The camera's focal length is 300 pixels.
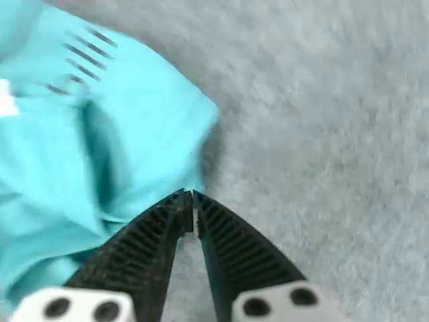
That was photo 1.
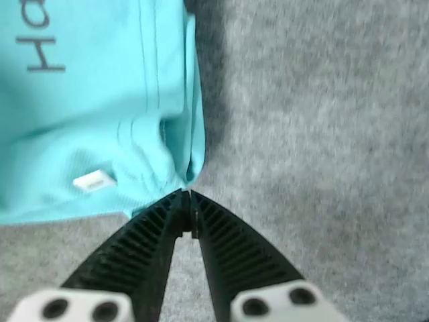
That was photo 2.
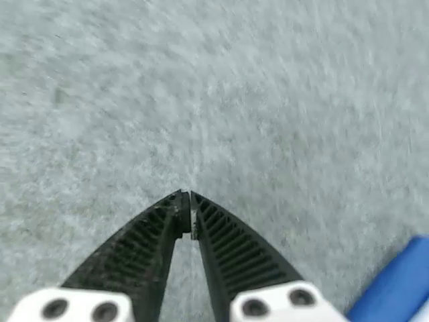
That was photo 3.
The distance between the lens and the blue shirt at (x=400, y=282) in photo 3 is 0.208 m.
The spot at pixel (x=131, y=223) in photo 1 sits 0.107 m from the camera.
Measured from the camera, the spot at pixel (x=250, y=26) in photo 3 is 0.253 m away.
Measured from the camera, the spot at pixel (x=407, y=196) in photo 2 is 0.189 m away.
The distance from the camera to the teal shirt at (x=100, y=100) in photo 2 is 0.161 m.
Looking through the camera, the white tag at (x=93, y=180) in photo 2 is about 0.169 m away.
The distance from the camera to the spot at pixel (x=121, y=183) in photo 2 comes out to 0.171 m.
